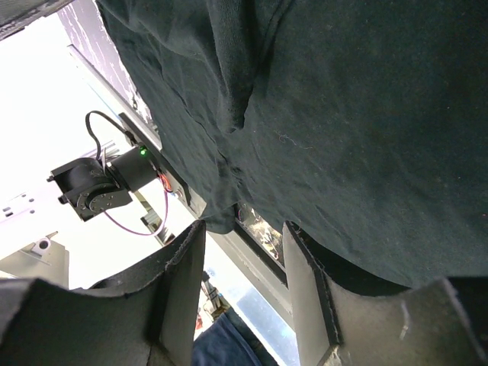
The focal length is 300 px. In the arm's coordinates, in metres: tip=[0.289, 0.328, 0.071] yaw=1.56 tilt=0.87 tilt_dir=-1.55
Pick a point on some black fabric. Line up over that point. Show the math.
Black fabric: at (351, 104)
Going straight down, the gripper lands at: (322, 166)
Gap right in the picture ≈ 0.007 m
Gap up in the picture ≈ 0.048 m
Picture right, in the arm's axes = (cos(yaw), sin(yaw)) = (cos(1.56), sin(1.56)) = (0.011, 1.000)
Picture up, in the arm's axes = (-sin(yaw), cos(yaw)) = (-1.000, 0.011)
Move = gap right × picture right + gap up × picture up = 0.007 × (0.011, 1.000) + 0.048 × (-1.000, 0.011) = (-0.048, 0.008) m
Target = tip + move = (0.289, 0.328) + (-0.048, 0.008) = (0.241, 0.336) m
Length of the move = √((-0.048)² + 0.008²) = 0.049 m
Lined up before the move (within 0.02 m)? 0.049 ≥ 0.02, so no
